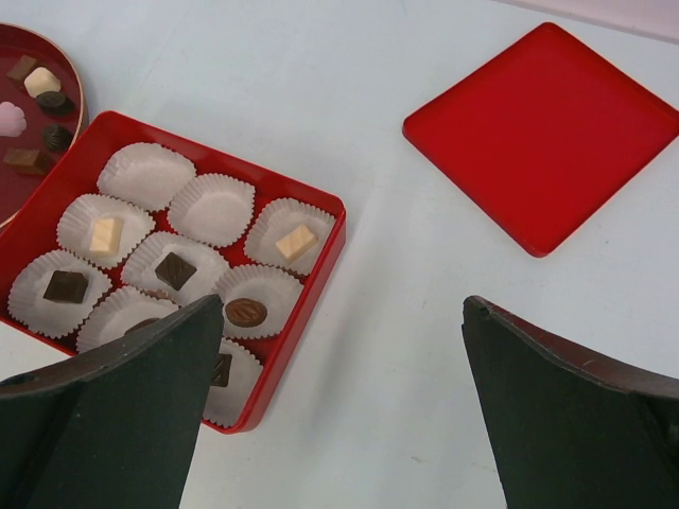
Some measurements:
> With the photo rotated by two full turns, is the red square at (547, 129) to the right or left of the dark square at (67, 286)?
right
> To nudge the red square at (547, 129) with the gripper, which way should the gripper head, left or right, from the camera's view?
right
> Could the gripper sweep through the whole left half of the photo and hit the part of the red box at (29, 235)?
yes
